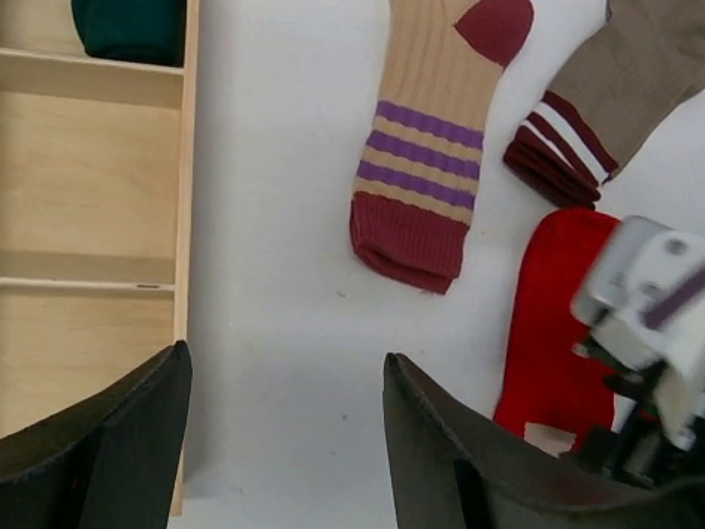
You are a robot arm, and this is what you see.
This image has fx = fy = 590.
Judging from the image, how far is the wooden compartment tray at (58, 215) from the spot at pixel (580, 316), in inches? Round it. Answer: They're about 11 in apart.
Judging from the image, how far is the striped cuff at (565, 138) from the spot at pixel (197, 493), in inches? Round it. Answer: They're about 13 in apart.
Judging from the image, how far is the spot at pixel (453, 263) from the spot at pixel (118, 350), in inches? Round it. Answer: They're about 8 in apart.
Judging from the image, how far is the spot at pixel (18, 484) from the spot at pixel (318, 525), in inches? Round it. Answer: They're about 12 in apart.
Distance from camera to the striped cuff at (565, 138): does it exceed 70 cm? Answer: nope
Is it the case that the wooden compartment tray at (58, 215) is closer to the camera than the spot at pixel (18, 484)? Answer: nope
